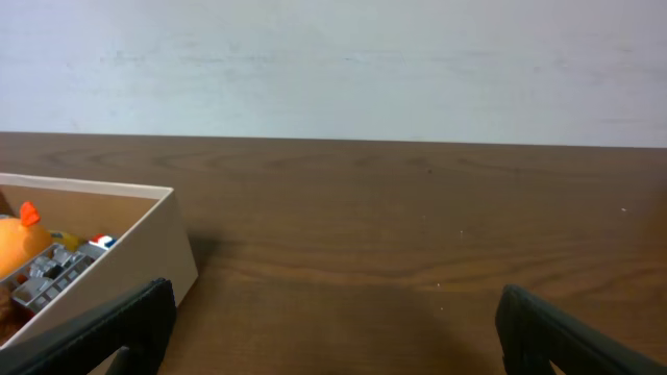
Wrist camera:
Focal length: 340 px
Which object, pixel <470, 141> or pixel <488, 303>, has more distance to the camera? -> pixel <470, 141>
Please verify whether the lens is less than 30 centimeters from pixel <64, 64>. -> no
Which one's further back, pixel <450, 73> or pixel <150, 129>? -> pixel <150, 129>
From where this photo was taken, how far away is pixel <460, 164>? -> 53.2 centimeters
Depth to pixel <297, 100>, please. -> 57.3 centimeters
